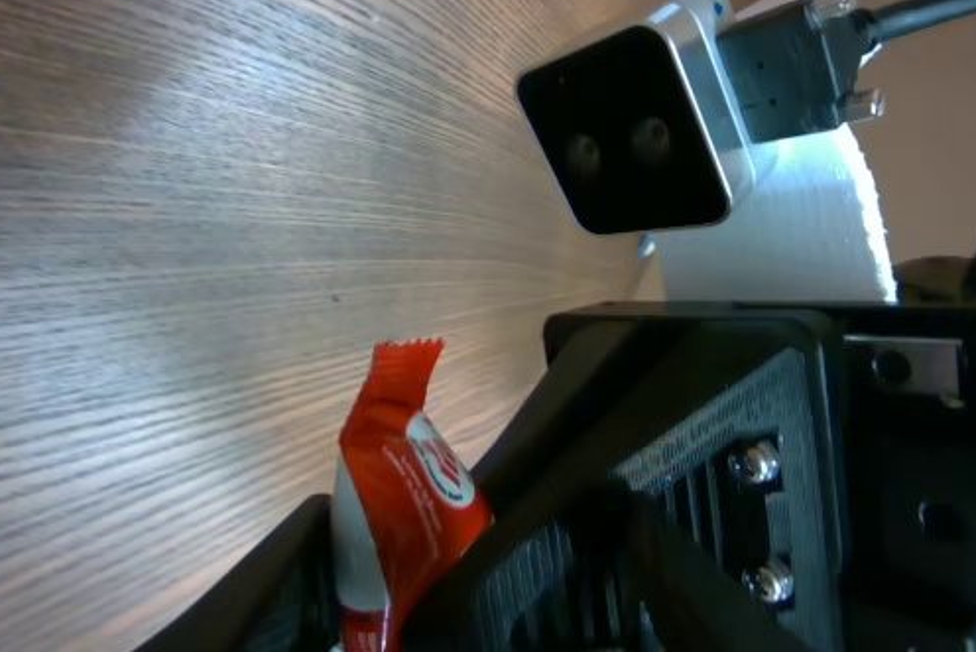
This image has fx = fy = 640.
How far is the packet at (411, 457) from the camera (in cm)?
8.4
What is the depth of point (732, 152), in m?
0.116
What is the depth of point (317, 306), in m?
0.251
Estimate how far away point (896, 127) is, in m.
0.779
